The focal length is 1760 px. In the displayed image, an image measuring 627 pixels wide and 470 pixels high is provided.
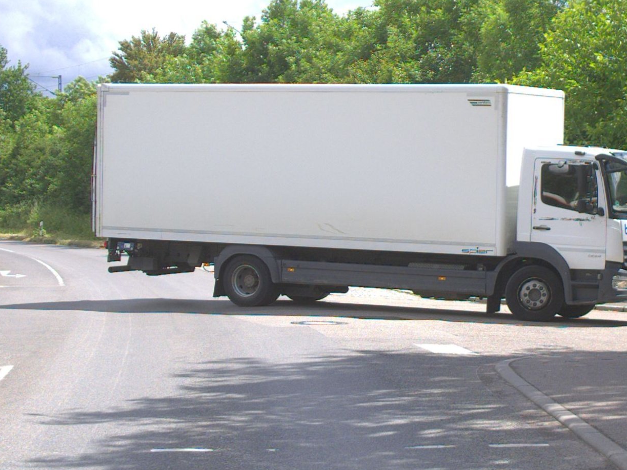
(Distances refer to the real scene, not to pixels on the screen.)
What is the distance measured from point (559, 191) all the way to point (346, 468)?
17.3 metres

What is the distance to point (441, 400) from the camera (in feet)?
44.8

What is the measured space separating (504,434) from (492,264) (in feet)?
50.3

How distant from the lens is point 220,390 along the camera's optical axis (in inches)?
576

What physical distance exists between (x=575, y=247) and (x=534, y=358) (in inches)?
284

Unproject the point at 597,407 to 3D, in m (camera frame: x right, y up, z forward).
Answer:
(2.08, -1.25, 12.85)

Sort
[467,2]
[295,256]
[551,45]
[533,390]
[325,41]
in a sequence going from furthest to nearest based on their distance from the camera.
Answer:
[325,41] > [467,2] > [551,45] > [295,256] > [533,390]

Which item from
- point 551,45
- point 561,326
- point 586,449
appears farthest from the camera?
point 551,45

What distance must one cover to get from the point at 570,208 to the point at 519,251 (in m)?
1.59

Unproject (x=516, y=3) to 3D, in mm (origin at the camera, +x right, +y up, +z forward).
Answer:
(5696, 6471, 49334)

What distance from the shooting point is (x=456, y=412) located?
12848 millimetres

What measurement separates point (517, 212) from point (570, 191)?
171 cm

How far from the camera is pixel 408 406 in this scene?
1330 centimetres

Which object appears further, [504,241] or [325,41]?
[325,41]

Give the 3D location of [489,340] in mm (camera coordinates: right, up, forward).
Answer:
(2120, -1261, 21100)

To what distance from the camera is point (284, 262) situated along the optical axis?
91.5ft

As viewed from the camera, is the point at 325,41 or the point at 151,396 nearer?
the point at 151,396

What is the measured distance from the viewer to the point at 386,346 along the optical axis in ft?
63.7

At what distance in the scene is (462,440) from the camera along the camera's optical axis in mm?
11318

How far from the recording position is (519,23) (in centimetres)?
4030

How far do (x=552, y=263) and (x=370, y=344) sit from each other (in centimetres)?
662

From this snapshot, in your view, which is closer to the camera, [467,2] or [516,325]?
[516,325]

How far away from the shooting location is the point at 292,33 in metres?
61.6
